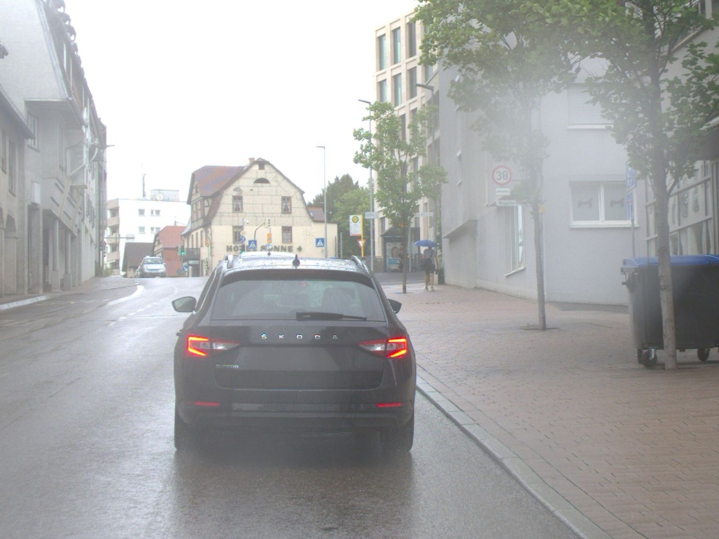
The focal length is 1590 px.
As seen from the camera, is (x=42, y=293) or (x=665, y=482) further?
(x=42, y=293)

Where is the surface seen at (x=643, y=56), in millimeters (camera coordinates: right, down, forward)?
(3538, -2632, 19780)

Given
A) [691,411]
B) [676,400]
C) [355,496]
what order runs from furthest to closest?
[676,400]
[691,411]
[355,496]

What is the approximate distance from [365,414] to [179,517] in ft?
6.13

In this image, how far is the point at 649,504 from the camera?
956 centimetres

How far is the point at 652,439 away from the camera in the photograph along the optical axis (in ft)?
41.1

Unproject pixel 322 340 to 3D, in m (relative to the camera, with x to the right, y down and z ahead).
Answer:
(-0.25, 0.47, 10.68)

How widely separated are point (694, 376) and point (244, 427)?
8.27 meters

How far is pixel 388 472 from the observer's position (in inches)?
424

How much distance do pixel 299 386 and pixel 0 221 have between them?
43794 mm

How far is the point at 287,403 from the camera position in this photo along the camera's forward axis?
10564mm

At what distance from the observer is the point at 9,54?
57.6 m

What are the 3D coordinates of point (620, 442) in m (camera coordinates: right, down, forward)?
(2.02, 1.33, 12.32)

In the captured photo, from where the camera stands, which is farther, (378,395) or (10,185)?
(10,185)

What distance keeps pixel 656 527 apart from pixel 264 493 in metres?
2.76

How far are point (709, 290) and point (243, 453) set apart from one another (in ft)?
32.0

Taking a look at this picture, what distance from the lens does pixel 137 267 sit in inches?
422

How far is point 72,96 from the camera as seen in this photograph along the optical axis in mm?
60929

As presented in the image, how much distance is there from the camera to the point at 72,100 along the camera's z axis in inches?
2430

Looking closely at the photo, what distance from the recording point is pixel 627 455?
11.7m

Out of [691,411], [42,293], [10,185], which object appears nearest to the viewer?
[691,411]

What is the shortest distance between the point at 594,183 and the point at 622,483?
34.3 m

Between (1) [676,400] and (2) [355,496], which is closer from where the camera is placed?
(2) [355,496]
